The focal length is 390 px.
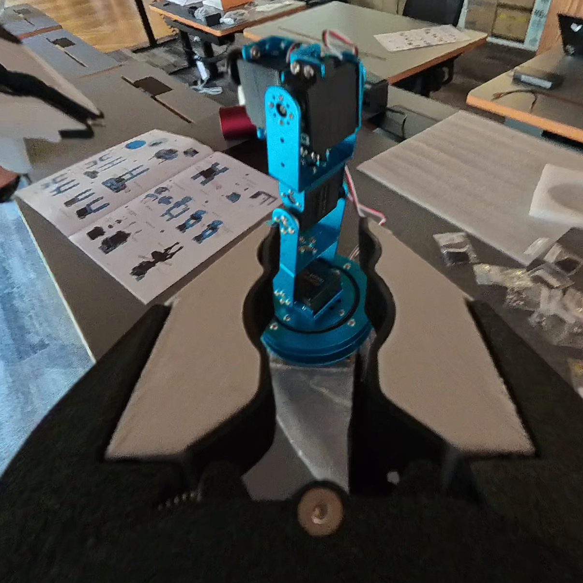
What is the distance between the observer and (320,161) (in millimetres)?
231

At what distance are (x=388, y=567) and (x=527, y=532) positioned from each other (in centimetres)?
1.9

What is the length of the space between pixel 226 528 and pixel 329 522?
13 millimetres

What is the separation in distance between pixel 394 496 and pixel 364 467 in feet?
1.006

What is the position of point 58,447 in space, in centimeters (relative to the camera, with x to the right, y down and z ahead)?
(-3.7, 2.5, 6.9)

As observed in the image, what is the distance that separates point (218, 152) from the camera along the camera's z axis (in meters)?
0.714

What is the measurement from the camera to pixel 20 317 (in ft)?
6.664

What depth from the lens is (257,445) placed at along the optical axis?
3.04 inches

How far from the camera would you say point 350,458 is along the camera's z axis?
1.136 ft

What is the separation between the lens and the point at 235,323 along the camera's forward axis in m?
0.090

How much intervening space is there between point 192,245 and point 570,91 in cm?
146.3

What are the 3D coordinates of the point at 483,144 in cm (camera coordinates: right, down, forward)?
(33.6, -25.9, 63.0)

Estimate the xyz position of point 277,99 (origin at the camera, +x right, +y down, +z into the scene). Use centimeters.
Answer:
(-0.6, -10.0, 19.5)

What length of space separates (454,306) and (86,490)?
78 millimetres

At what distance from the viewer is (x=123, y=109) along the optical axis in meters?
1.696

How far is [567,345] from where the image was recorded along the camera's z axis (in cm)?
38.4

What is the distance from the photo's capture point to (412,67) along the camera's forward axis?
1652 millimetres
